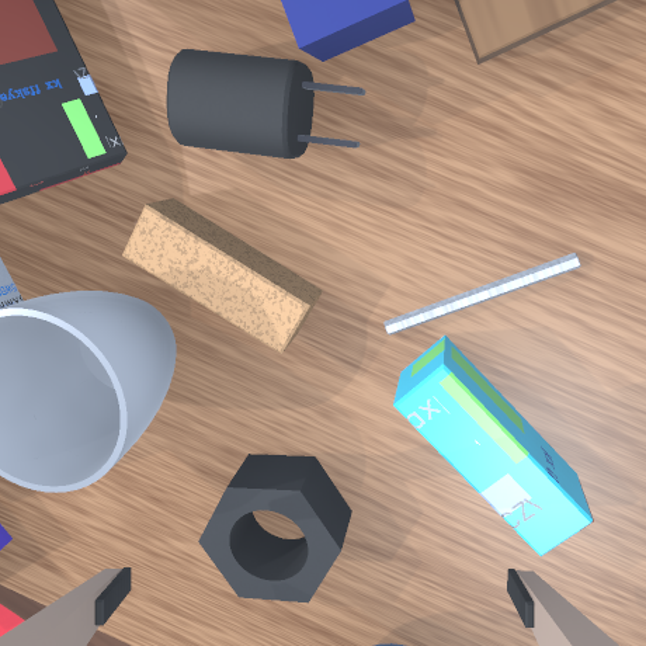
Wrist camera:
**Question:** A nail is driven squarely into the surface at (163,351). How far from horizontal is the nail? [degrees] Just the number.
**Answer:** 13

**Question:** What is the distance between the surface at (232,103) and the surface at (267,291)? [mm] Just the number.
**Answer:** 48

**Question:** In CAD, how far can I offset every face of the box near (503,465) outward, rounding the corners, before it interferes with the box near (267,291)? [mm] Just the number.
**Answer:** 32

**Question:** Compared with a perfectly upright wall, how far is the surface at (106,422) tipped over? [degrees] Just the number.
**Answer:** 14

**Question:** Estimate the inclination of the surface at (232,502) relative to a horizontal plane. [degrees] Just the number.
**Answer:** 0

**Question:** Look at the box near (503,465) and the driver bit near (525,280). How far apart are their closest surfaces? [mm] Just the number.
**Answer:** 6

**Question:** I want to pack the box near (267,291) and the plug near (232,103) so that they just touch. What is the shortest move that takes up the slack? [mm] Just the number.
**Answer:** 19

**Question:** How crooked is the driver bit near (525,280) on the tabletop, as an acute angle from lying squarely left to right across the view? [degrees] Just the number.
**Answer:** 24

